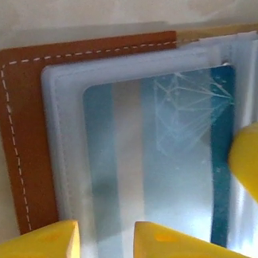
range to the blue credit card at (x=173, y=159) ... 11 cm
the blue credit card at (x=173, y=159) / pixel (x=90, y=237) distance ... 4 cm
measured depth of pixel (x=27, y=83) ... 8 cm
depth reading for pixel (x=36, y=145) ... 9 cm
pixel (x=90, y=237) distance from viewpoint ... 10 cm
